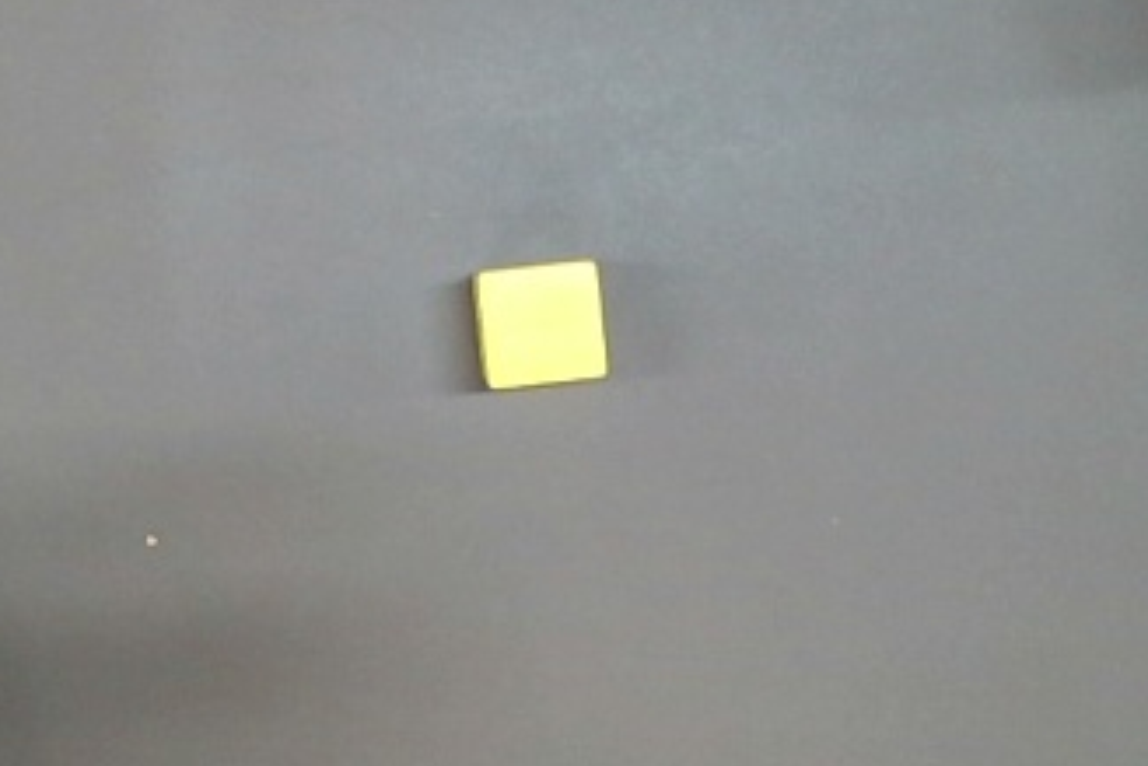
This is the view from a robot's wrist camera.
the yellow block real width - 5.0 cm
